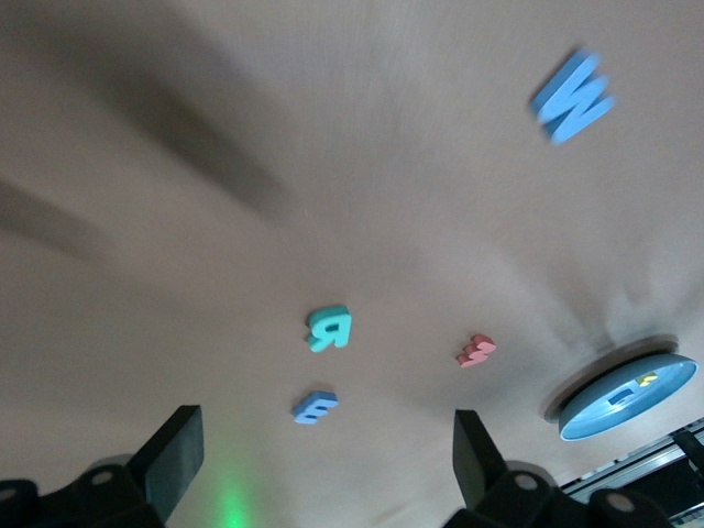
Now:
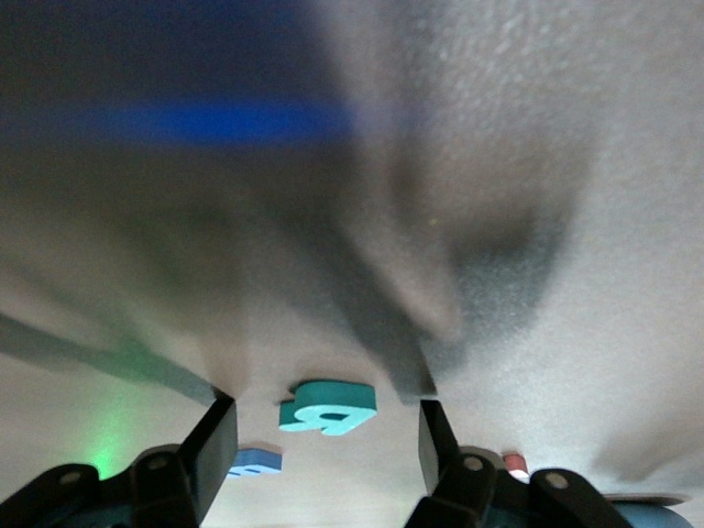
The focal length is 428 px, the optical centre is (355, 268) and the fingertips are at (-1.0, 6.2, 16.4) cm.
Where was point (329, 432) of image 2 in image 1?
[339, 344]
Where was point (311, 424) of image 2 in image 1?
[325, 339]
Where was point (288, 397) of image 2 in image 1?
[308, 331]
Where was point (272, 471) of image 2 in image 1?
[333, 403]
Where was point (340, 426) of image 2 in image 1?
[341, 335]
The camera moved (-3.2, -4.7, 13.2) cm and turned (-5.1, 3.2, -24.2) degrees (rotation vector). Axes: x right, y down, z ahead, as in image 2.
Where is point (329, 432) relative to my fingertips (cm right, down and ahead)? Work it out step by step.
In image 1: (339, 344)
Lens distortion: small
With the camera's turn undone = (339, 344) rotated by (5.1, -3.2, 24.2) degrees = (294, 289)
Shift in y = 289 - 432 = -143 px
Pixels from centre = 289 - 268 = 21 px
Depth = (focal length * move down - pixels from centre * move ahead) / shift = (428 * (-4.7) - 21 * 13.2) / (-143) = (-2011.6 - 277.2) / (-143) = -2288.8 / (-143) = 16.0 cm
Right of the camera = (x - centre x) * depth / focal length = (329 - 355) * 16.0 / 428 = -1.0 cm
Down from the camera = (y - centre y) * depth / focal length = (432 - 268) * 16.0 / 428 = 6.1 cm
Offset = (right, down, depth) - fingertips = (-1.0, 6.1, 16.0) - (-1.0, 6.2, 16.4) = (0.0, -0.1, -0.4) cm
Is that point where the fingertips would close? yes
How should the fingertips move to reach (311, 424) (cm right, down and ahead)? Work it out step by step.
In image 1: (325, 339)
Lens distortion: small
With the camera's turn undone = (325, 339) rotated by (5.1, -3.2, 24.2) degrees = (283, 278)
Shift in y = 278 - 424 = -146 px
Pixels from centre = 278 - 268 = 10 px
Depth = (focal length * move down - pixels from centre * move ahead) / shift = (428 * (-4.7) - 10 * 13.2) / (-146) = (-2011.6 - 132) / (-146) = -2143.6 / (-146) = 14.7 cm
Right of the camera = (x - centre x) * depth / focal length = (311 - 355) * 14.7 / 428 = -1.5 cm
Down from the camera = (y - centre y) * depth / focal length = (424 - 268) * 14.7 / 428 = 5.4 cm
Offset = (right, down, depth) - fingertips = (-1.5, 5.4, 14.7) - (-1.0, 6.2, 16.4) = (-0.5, -0.8, -1.7) cm
Is that point where the fingertips would close? maybe
